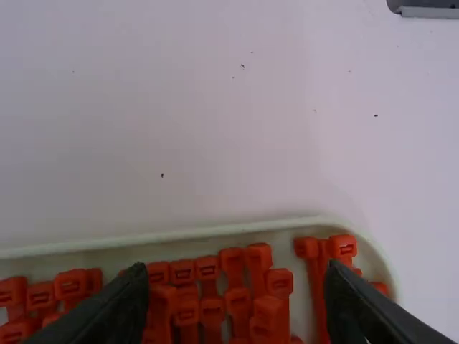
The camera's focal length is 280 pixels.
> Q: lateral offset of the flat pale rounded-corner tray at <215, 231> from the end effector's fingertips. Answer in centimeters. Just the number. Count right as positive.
-0.8
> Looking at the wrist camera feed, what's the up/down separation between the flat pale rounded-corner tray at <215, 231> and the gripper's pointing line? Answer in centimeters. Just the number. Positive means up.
0.7
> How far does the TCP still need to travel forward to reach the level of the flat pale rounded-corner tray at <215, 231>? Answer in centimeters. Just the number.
1.6
